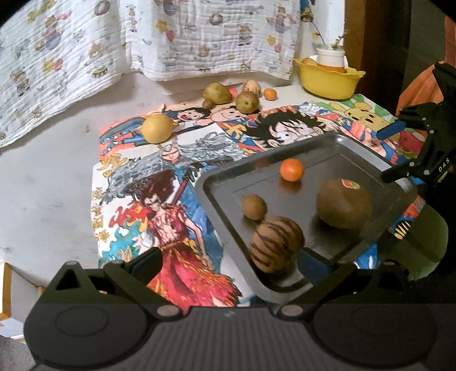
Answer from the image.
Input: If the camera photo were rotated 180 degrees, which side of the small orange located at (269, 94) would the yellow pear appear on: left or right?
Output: Right.
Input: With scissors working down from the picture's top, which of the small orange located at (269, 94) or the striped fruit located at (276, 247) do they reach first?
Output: The small orange.
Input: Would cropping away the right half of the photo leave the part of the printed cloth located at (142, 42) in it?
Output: Yes.
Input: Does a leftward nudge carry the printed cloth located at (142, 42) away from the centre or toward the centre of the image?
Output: Away from the centre.
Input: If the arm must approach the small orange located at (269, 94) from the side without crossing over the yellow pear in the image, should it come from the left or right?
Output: Right.
